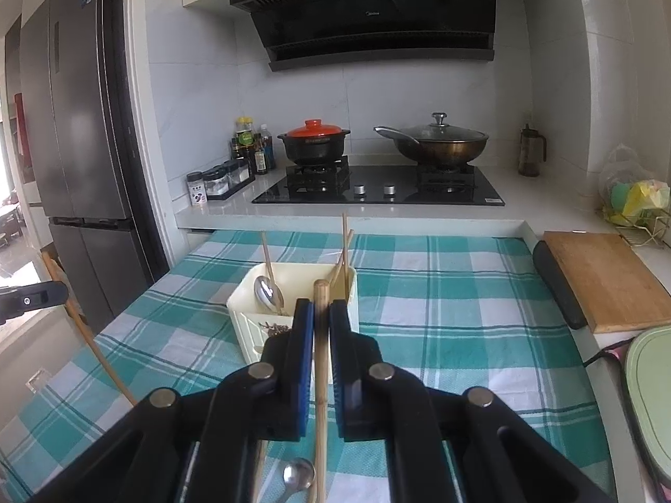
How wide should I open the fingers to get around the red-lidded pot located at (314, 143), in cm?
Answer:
Roughly 20.3 cm.
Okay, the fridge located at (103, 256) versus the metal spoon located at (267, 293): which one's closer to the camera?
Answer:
The metal spoon, I think.
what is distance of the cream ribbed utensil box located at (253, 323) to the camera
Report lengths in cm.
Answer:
It's about 38.6 cm away.
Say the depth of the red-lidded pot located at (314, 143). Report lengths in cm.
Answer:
Estimated at 101.6 cm.
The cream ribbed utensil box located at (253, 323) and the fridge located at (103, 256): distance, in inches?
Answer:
It comes to 44.2 in.
